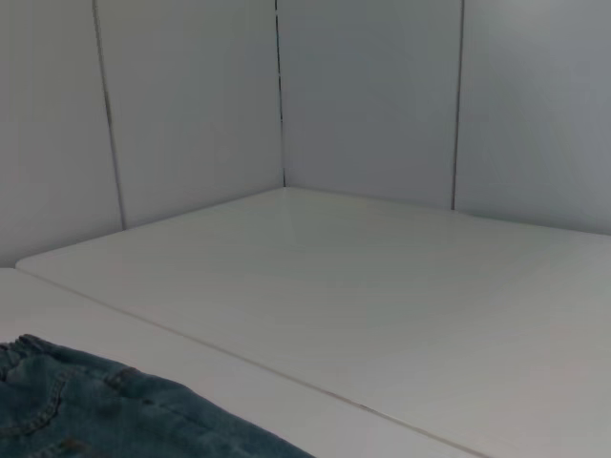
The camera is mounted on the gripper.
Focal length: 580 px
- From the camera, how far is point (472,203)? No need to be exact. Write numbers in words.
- ninety-seven centimetres
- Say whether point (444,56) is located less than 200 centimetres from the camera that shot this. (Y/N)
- Y
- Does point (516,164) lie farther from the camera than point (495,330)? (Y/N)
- Y
